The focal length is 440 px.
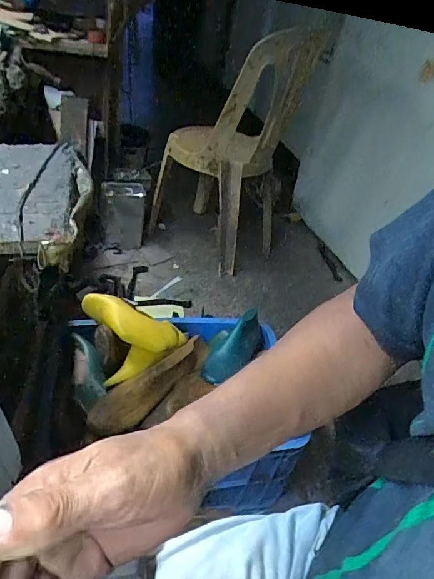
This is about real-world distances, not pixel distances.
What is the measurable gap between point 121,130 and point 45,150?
1.295 m

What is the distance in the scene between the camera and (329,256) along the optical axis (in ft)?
6.787

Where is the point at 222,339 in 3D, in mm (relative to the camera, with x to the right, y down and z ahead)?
(14, 117, 1028)

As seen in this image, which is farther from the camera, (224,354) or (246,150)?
(246,150)

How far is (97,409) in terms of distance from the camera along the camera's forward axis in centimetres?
86.2

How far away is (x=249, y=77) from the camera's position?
48.60 inches

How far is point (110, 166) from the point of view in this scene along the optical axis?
1932mm

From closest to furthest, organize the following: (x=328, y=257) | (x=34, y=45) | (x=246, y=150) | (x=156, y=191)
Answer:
(x=34, y=45) → (x=246, y=150) → (x=156, y=191) → (x=328, y=257)

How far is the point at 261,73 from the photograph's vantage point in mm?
1283

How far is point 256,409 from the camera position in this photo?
29.7 cm

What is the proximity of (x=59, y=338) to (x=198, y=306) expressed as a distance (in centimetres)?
68.8

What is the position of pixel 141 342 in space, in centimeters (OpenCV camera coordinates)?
(-15.6, 10.9, 90.6)

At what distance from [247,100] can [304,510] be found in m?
1.225

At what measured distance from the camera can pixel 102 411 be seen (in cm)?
86.4

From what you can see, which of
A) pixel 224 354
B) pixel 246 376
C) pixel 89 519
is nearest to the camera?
pixel 89 519

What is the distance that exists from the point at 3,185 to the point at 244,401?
0.437m

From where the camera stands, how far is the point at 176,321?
1090 mm

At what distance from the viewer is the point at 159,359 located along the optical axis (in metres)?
0.923

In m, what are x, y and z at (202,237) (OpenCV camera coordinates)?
(-0.066, -0.242, 2.051)

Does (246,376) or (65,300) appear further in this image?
(65,300)

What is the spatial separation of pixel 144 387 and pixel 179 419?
63.6 centimetres

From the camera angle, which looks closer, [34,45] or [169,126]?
[34,45]

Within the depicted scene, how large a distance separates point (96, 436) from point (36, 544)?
70.9 centimetres
